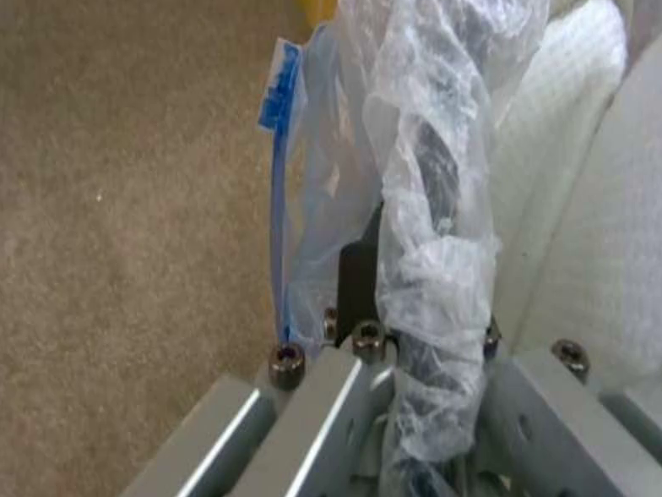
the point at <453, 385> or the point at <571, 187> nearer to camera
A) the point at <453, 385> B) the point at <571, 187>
A)
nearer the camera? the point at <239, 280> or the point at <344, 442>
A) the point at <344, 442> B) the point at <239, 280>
A)
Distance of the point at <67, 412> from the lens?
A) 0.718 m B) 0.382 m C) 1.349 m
B)
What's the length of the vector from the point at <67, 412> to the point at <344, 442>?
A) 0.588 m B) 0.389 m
B)
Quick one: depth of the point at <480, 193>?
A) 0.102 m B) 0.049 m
A)
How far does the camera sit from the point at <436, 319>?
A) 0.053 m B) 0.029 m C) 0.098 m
C)
